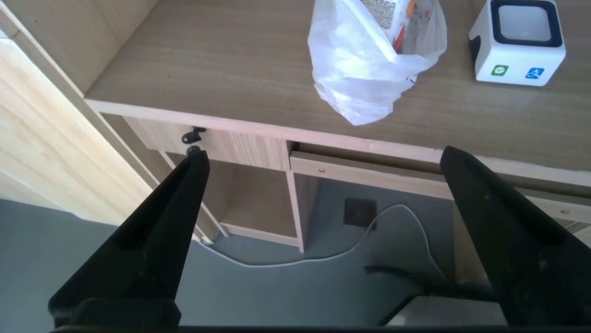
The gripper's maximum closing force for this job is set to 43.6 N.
**Question:** How far apart, point to point, are the spot at pixel (99, 199) and the bag at (370, 55)?
**Answer:** about 84.9 centimetres

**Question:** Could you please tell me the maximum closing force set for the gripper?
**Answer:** 43.6 N

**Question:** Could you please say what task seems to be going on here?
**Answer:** Possibly picking up items from a desk

**Question:** What's the depth of the bag at (370, 55) in this frame?
**Answer:** about 31.7 centimetres

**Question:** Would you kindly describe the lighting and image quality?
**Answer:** The photo is fairly dim and slightly soft, but the main objects are still clear.

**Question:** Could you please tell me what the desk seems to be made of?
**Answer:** Wood or wood-look board

